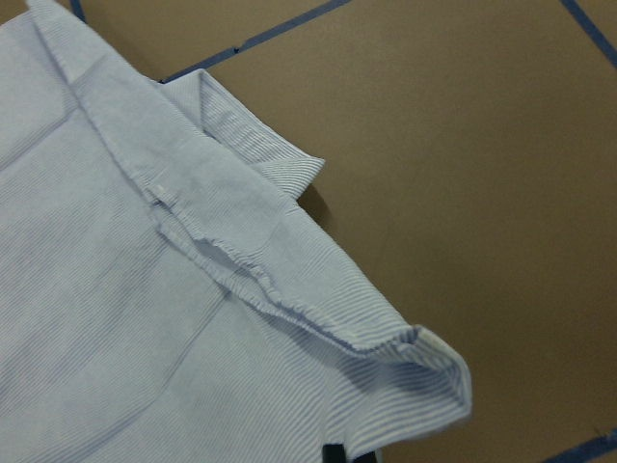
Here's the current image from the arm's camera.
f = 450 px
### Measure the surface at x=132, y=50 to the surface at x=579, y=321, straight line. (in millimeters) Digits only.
426

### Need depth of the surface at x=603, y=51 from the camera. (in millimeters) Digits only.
341

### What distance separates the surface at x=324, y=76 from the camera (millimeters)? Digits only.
373

